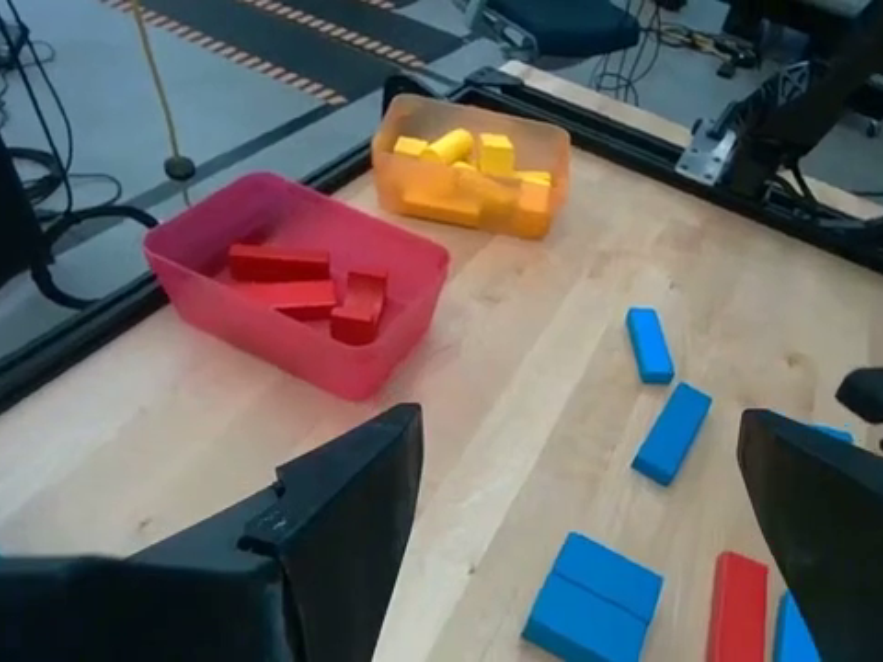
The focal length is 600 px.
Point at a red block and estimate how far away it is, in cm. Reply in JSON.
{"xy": [738, 580], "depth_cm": 37.3}
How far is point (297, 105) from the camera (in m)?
2.187
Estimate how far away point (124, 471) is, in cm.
35.4
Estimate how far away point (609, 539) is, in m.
0.388
